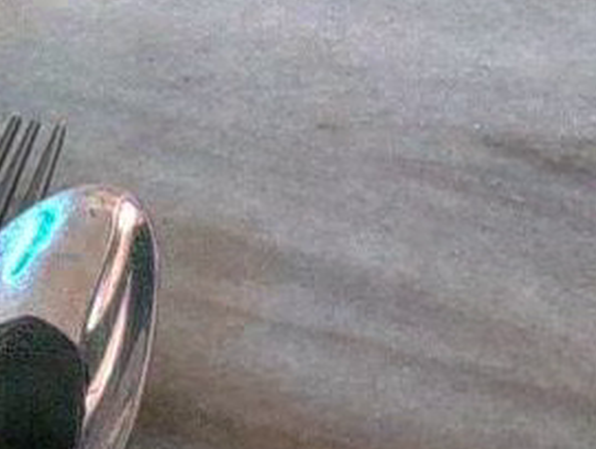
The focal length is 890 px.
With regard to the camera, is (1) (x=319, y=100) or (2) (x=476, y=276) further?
(1) (x=319, y=100)

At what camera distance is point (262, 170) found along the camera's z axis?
165mm

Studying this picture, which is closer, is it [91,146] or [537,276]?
[537,276]

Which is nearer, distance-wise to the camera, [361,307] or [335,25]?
[361,307]

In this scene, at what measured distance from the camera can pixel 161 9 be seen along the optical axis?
20.9 cm

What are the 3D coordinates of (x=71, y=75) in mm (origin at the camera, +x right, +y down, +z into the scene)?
(-48, -31, 193)

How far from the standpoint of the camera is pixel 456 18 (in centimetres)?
19.7

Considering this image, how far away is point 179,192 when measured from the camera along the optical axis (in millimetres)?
163

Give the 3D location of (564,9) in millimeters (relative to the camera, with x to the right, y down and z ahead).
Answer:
(58, -46, 196)

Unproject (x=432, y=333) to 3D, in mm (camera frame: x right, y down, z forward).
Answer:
(21, 17, 134)

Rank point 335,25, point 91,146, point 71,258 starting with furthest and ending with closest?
point 335,25
point 91,146
point 71,258

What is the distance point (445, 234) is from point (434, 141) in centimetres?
2.5

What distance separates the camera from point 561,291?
138mm

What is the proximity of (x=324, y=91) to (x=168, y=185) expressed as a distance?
39mm

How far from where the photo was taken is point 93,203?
4.85 inches

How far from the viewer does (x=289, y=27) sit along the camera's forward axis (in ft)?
0.653

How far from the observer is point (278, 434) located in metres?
0.123

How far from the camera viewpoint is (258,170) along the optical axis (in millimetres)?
165

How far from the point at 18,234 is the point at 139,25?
9.6cm

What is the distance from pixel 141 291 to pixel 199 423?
0.022 metres

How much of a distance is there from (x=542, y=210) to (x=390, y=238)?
2.7cm

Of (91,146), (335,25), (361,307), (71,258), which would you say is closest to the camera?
(71,258)

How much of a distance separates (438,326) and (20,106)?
10.2 cm
